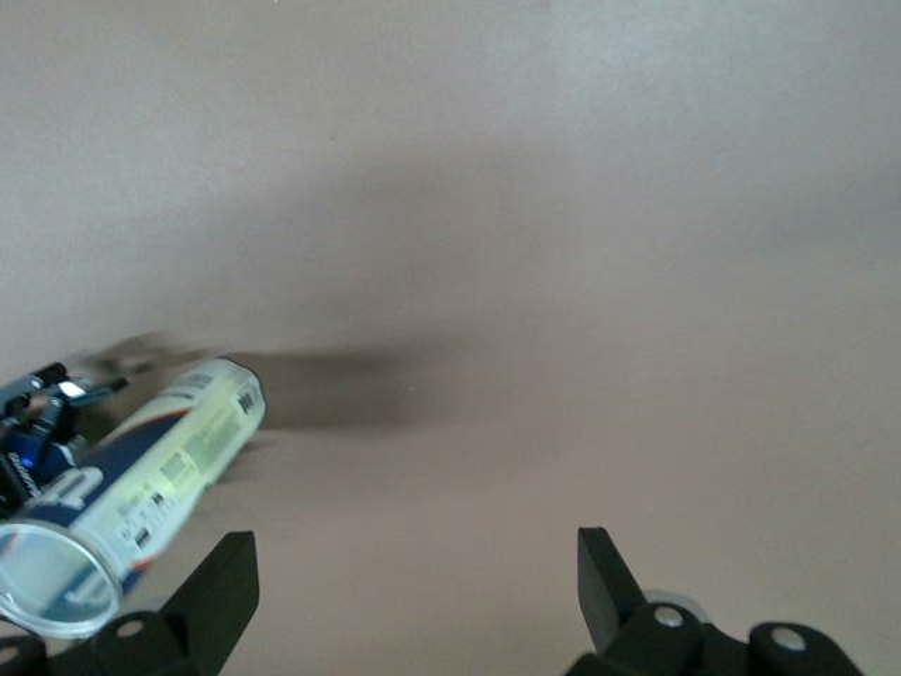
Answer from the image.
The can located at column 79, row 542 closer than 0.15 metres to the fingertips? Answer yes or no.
No
